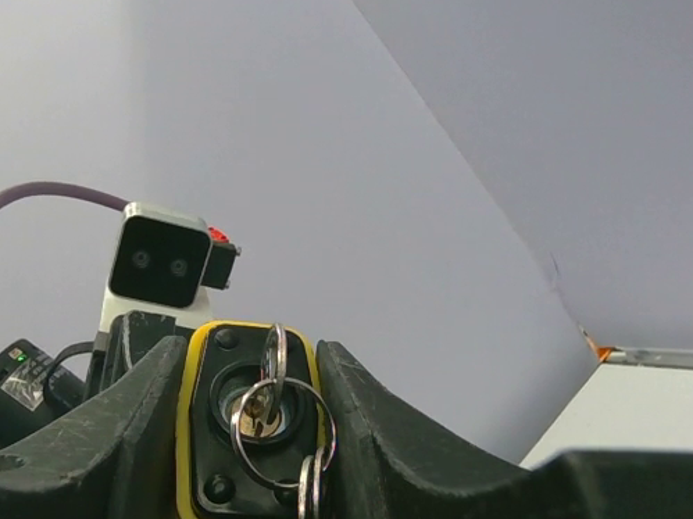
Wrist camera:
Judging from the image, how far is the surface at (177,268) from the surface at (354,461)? Around 19.5 cm
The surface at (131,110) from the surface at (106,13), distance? Around 12.4 cm
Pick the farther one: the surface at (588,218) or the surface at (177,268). The surface at (588,218)
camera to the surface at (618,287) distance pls Around 92.0 cm
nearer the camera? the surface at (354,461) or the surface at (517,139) The surface at (354,461)
